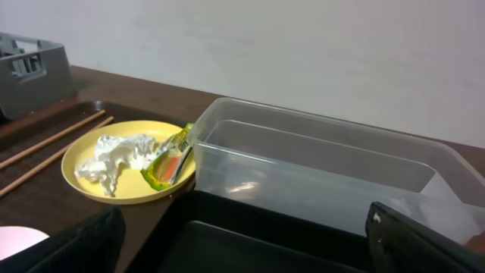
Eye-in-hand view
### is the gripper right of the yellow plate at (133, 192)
yes

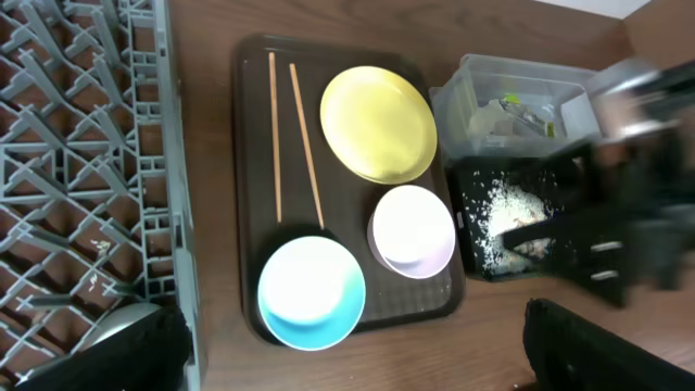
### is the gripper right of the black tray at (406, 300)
no

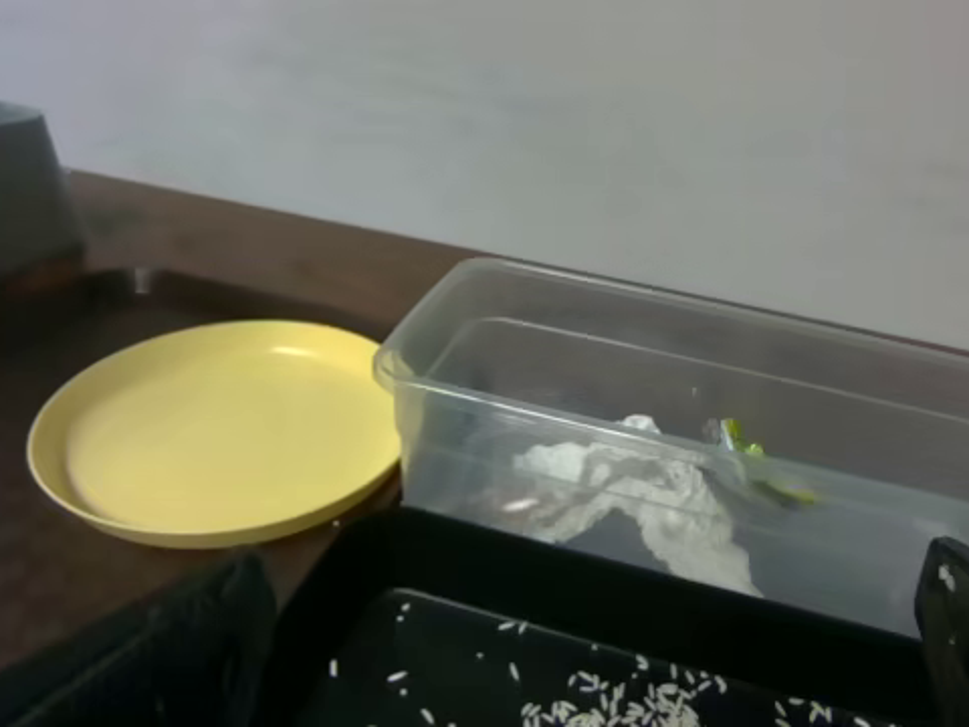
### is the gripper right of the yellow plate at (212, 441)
yes

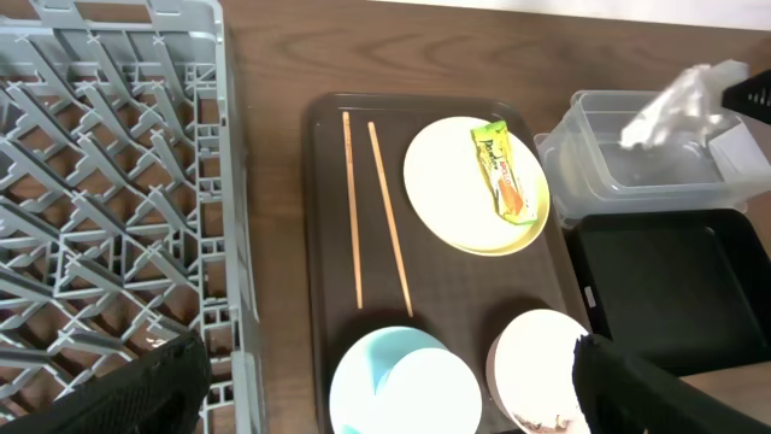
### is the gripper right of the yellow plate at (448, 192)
no

